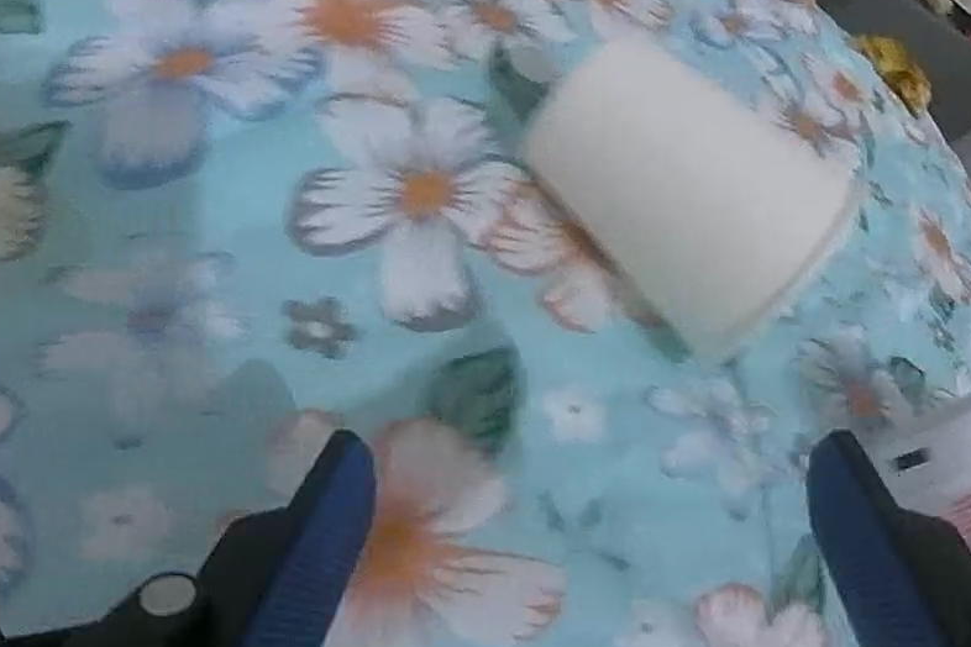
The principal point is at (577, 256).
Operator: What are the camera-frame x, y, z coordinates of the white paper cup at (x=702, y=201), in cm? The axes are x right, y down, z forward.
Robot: [3.2, -1.9, 20.9]
